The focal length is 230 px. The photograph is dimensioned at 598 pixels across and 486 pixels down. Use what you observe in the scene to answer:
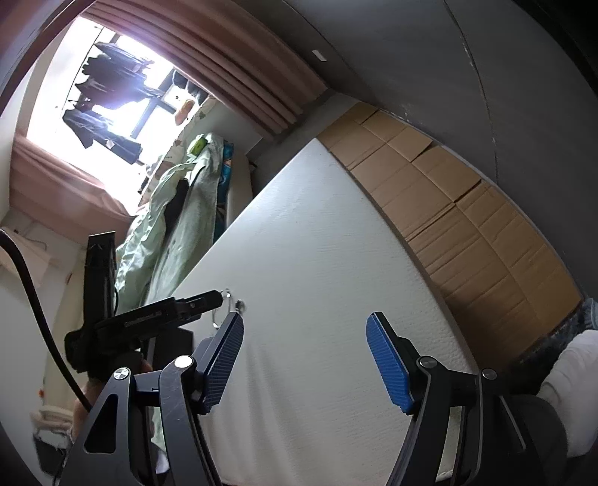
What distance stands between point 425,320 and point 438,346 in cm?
1.7

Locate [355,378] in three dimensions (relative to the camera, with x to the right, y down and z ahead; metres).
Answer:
(0.034, 0.075, 0.127)

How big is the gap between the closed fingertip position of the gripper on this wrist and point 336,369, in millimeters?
45

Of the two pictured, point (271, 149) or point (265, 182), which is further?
point (271, 149)

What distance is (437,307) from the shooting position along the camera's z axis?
11.0cm

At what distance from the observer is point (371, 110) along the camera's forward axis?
97.1 cm

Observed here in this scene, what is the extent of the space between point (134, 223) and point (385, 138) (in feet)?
6.165

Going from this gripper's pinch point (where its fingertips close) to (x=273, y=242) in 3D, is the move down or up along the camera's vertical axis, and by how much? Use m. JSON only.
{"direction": "up", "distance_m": 0.053}

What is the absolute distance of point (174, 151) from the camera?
147.1 centimetres

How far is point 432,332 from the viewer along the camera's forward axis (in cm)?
10.6

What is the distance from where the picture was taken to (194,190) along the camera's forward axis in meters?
0.833

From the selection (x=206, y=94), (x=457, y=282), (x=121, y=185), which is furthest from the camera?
(x=121, y=185)

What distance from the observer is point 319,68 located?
43.44 inches

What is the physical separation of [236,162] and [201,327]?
4.182 ft

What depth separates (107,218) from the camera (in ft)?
5.057

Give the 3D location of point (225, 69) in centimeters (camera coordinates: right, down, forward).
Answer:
(-47.9, -119.0, 103.2)

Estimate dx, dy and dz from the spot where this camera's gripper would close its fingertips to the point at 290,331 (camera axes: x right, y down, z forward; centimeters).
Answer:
(-1.0, 2.4, 5.4)

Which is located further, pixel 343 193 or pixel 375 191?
pixel 375 191

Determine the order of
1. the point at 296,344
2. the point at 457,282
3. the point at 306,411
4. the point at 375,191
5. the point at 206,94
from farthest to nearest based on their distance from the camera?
the point at 206,94 → the point at 375,191 → the point at 457,282 → the point at 296,344 → the point at 306,411

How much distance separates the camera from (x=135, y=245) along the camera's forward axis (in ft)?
3.639

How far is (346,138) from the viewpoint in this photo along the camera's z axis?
1015 millimetres

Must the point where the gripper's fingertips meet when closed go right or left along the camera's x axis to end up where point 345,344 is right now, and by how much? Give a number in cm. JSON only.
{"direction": "right", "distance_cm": 2.8}

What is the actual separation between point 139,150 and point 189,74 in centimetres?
117.4

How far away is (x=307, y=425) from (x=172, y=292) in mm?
479

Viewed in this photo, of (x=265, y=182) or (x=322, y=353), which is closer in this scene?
(x=322, y=353)

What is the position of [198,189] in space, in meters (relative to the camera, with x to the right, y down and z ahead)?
(-0.418, -0.278, 0.840)

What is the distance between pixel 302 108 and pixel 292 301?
1.636m
